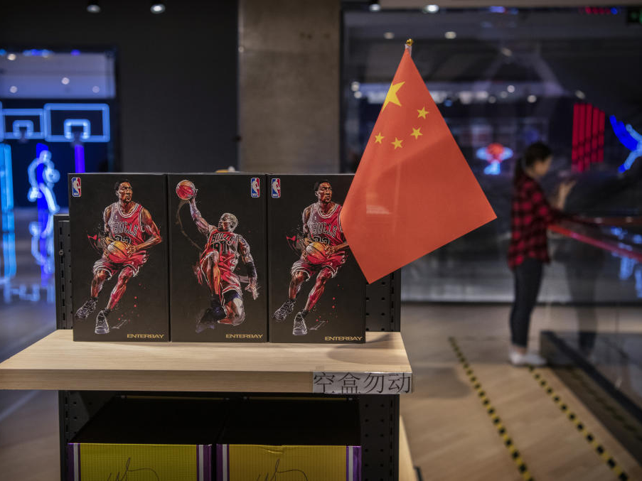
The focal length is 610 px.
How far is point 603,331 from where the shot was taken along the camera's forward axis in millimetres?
3755

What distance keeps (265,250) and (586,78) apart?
245 inches

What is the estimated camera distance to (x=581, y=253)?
4.21m

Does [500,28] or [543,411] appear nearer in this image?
[543,411]

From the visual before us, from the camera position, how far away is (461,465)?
9.37ft

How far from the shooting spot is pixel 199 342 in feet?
4.01

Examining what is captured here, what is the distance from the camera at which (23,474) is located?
8.88 feet

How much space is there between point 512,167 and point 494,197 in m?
0.37

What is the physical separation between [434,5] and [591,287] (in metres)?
2.30

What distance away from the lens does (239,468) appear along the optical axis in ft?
3.85

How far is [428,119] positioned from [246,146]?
11.3 feet

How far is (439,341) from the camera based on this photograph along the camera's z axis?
16.1ft

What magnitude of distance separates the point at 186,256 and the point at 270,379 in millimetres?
305

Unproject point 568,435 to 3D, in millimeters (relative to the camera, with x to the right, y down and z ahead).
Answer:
(1283, 1010, 3163)

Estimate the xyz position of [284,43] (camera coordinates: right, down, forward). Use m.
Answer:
(-0.27, -1.41, 4.40)

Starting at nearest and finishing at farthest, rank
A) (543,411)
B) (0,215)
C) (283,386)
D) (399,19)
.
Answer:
(283,386), (543,411), (399,19), (0,215)

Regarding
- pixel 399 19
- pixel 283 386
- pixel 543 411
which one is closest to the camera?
pixel 283 386

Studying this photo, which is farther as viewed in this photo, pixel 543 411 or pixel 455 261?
pixel 455 261

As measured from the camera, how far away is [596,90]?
21.0ft

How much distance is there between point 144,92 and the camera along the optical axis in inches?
218

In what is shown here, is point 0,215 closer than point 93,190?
No

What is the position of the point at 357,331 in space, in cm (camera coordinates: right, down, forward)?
(7, 18, 122)

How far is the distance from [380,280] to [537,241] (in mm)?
2971
